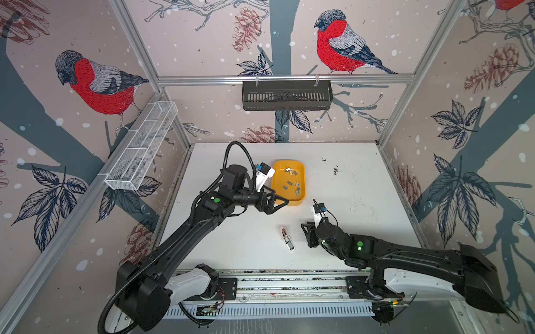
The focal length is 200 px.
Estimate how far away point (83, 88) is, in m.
0.613
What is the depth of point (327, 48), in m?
0.872
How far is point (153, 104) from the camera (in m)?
0.902
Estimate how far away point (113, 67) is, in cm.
72.9
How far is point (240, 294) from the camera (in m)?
0.745
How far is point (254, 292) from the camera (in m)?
0.748
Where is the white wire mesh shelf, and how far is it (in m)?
(126, 173), 0.710 m
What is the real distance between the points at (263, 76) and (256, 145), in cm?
42.2
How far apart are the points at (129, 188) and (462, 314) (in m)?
1.200
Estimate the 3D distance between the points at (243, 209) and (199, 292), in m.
0.278
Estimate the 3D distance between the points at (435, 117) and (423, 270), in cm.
63.5
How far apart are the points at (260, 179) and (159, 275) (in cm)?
35.6
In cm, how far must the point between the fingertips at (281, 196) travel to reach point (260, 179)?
11.4
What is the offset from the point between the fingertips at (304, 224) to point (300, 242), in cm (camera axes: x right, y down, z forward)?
-0.7, 9.5, 6.7
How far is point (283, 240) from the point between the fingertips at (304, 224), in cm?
12.6
